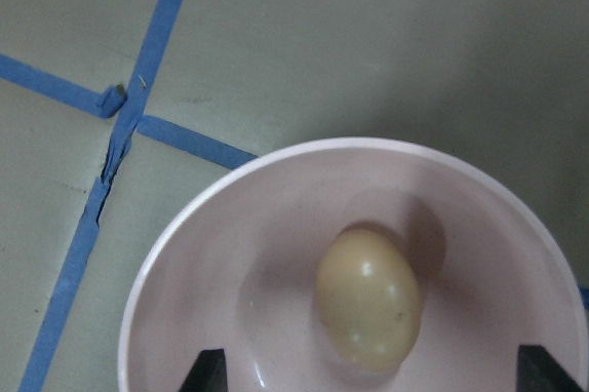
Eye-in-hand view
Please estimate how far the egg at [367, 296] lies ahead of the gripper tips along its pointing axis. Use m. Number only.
0.022

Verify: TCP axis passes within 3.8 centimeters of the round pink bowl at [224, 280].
No.

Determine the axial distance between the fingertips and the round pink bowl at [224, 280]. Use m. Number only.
0.039

